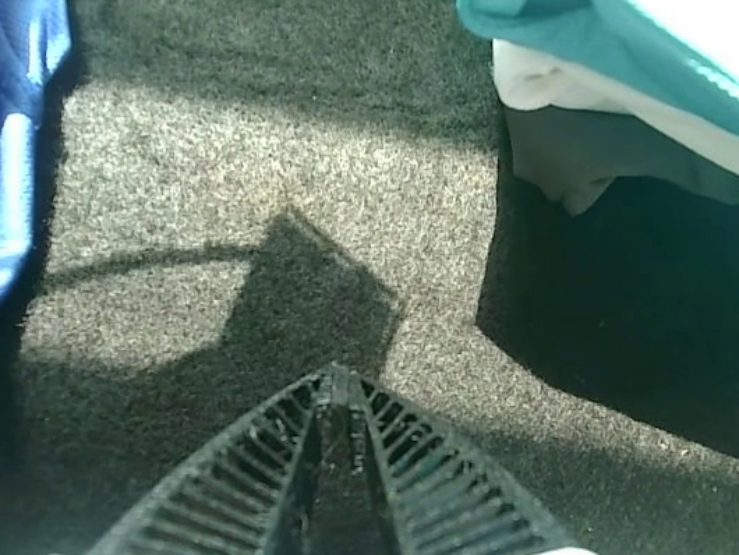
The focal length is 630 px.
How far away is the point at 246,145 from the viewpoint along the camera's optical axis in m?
0.162

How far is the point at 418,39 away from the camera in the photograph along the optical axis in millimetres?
177

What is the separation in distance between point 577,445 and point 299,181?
0.095 meters

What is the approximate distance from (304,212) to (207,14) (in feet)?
0.200

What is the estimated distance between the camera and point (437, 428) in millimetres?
109

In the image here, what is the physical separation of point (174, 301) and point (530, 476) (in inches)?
3.70

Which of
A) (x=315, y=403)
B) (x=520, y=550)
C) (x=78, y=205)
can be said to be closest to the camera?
(x=520, y=550)

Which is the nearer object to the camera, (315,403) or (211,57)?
(315,403)

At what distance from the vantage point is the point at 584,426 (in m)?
0.155

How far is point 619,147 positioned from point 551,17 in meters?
0.048

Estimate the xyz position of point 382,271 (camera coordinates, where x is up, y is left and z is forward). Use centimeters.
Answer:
(0.2, -0.3, 15.9)

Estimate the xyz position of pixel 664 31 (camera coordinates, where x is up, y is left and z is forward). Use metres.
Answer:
(0.034, -0.041, 0.088)

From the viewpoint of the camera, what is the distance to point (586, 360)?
159 millimetres

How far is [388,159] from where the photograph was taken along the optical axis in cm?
16.6

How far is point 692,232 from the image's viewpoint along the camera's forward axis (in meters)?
0.172

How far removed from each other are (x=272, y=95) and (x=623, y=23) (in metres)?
0.098

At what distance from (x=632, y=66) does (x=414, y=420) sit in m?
0.069

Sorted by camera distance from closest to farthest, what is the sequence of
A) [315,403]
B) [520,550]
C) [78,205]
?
1. [520,550]
2. [315,403]
3. [78,205]

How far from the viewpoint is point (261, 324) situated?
0.496ft

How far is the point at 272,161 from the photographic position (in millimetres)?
162

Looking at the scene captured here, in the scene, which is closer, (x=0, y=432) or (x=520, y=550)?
(x=520, y=550)

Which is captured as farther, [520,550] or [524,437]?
[524,437]

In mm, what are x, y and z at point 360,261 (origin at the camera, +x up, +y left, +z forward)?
(4, 2, 158)
